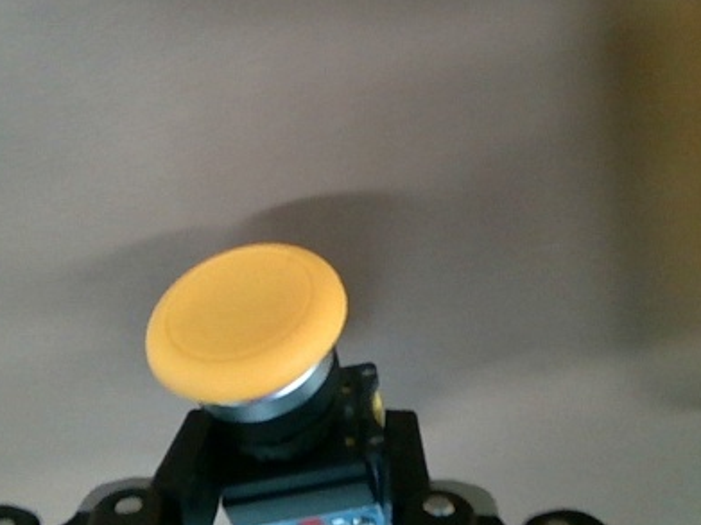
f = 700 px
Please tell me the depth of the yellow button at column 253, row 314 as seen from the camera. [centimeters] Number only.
14.3
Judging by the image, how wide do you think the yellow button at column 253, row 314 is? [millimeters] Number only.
43
